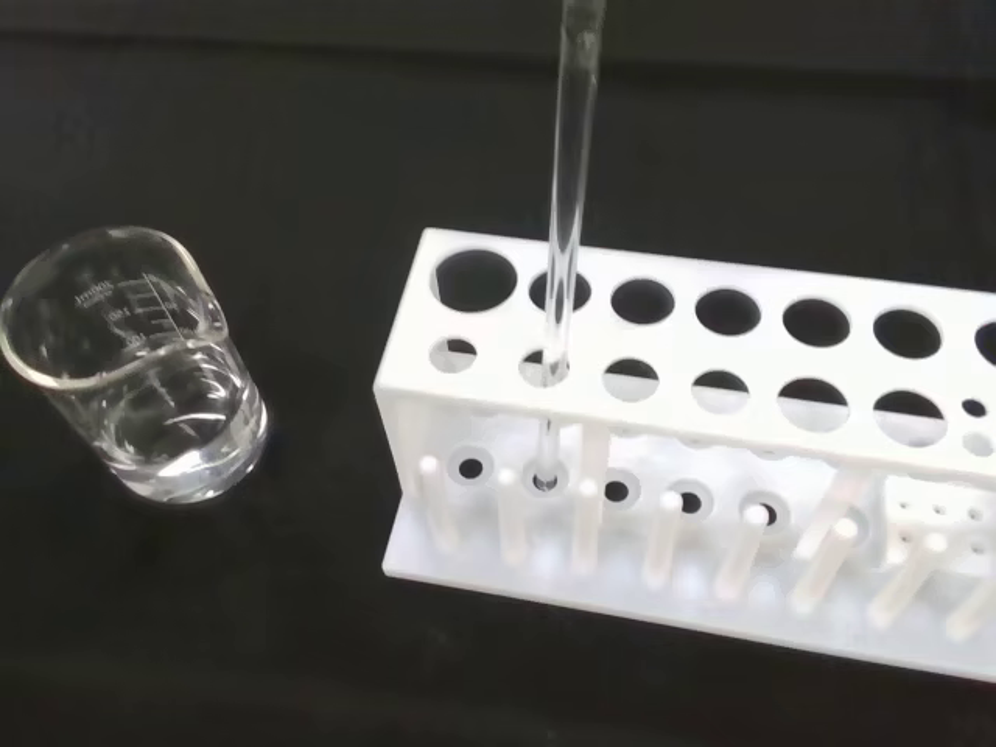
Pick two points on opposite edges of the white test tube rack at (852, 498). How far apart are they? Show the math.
Physical size ≈ 13.2 cm
Edge pixels: (674, 625), (716, 263)
Apparent size = √((716 − 674)² + (625 − 263)²) = 364 px
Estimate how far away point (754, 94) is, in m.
0.507
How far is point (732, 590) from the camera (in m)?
0.343
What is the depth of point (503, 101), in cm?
51.2
